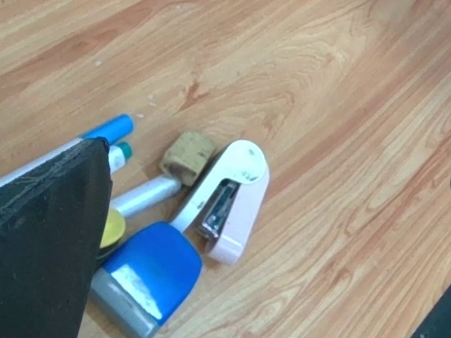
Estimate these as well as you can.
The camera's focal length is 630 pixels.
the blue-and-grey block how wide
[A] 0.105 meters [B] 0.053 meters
[B]
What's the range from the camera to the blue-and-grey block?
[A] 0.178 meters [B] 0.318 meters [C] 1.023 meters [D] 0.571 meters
[B]
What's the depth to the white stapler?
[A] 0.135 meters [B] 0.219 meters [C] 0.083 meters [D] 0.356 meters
[D]
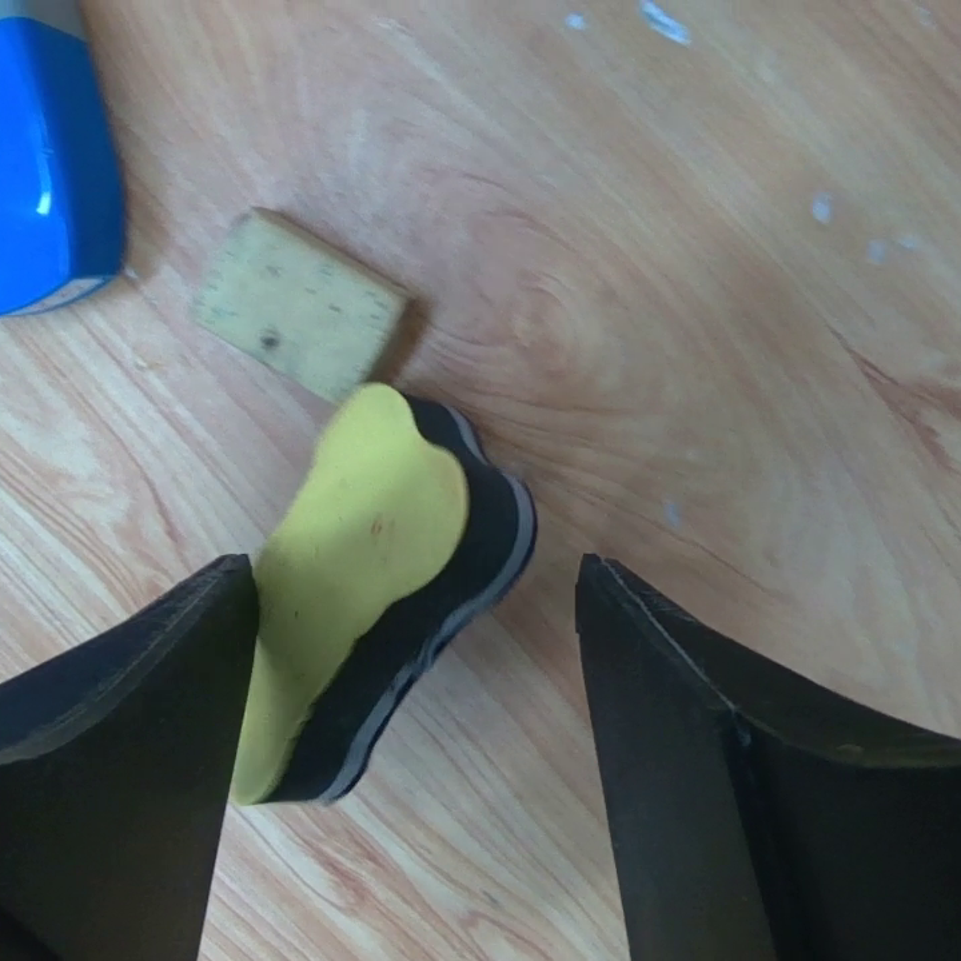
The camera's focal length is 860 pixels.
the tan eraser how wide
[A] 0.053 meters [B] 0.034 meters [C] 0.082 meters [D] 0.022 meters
[D]
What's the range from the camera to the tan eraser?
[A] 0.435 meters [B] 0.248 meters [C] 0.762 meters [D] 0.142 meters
[D]
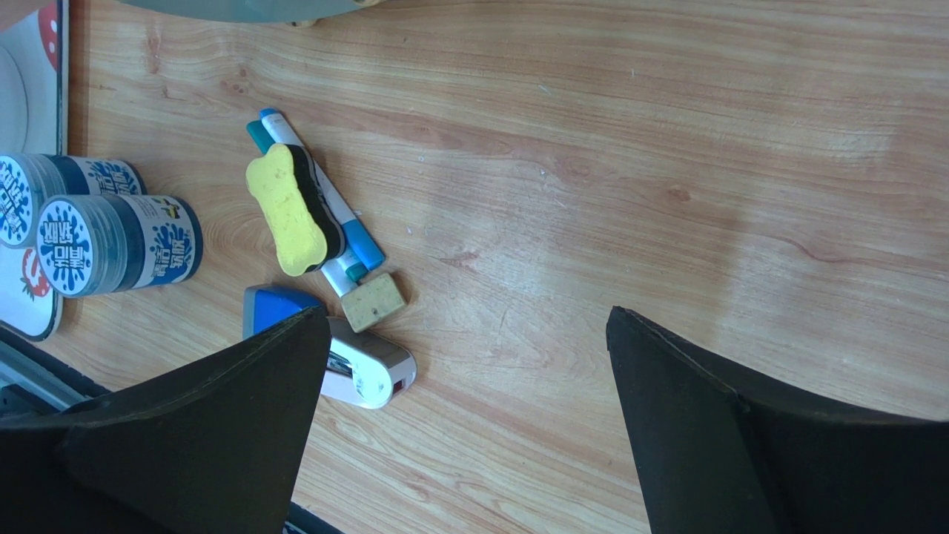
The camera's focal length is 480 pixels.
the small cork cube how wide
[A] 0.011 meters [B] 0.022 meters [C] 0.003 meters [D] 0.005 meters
[B]
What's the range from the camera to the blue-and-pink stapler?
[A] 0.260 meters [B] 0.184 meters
[A]
